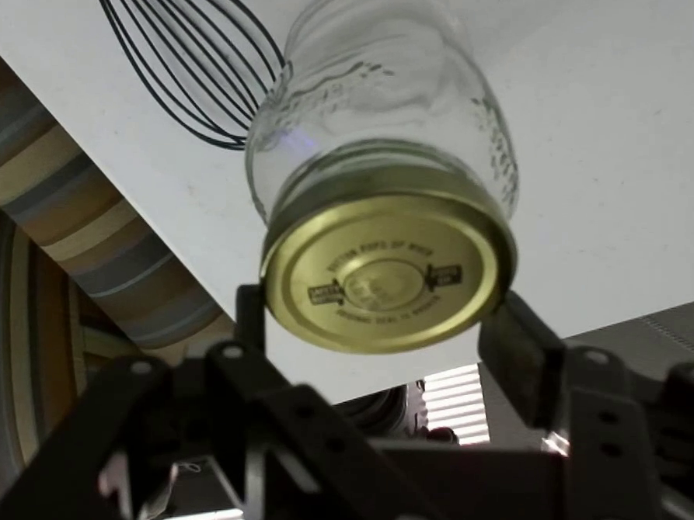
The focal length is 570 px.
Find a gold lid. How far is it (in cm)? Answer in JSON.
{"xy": [391, 259], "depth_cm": 14.9}
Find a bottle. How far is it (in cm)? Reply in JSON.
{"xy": [381, 164], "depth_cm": 14.8}
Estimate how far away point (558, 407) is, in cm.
11.5
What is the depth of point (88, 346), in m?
0.519
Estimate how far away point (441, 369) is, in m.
0.428
